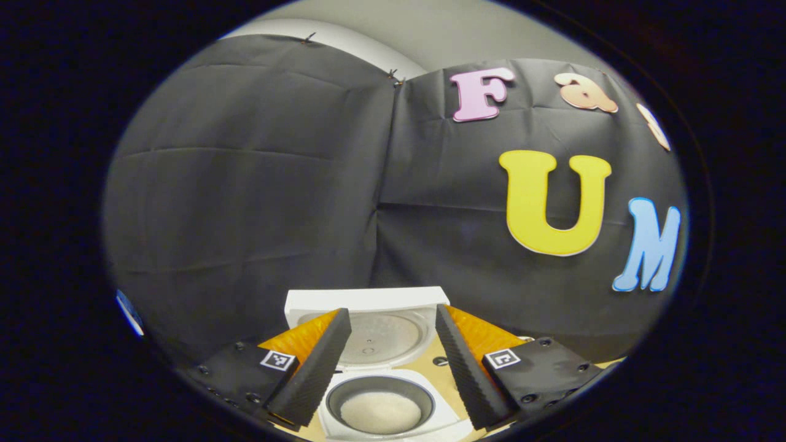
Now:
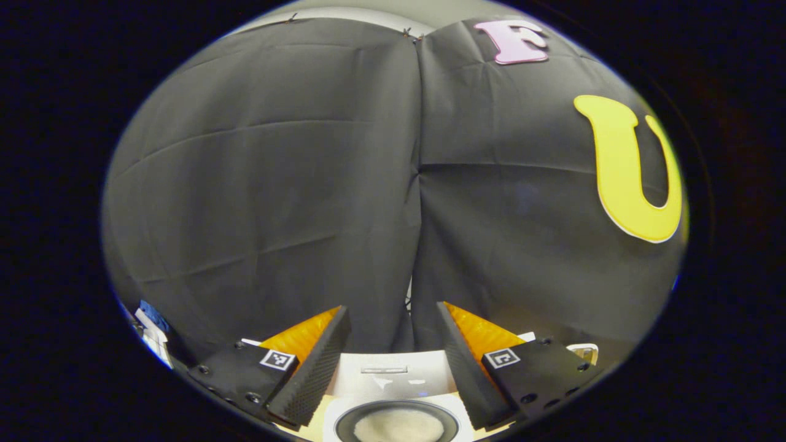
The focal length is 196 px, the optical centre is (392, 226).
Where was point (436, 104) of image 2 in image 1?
[398, 153]
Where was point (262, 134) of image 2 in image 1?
[262, 160]
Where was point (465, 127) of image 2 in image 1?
[416, 176]
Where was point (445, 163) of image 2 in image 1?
[398, 202]
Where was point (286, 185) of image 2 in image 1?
[275, 207]
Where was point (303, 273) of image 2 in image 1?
[279, 282]
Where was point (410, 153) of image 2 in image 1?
[372, 192]
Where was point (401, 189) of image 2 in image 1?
[362, 220]
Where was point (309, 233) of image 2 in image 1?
[288, 248]
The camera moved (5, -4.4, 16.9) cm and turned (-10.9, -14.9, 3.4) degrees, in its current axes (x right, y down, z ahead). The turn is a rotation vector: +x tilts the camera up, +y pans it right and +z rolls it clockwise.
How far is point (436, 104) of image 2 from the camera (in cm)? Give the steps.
Match in image 1: (398, 153)
Lens distortion: too large to triangulate
Depth by eye ≈ 54.5 cm
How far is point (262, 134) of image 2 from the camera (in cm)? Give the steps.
Match in image 1: (262, 160)
Lens distortion: too large to triangulate
Depth by eye ≈ 41.0 cm
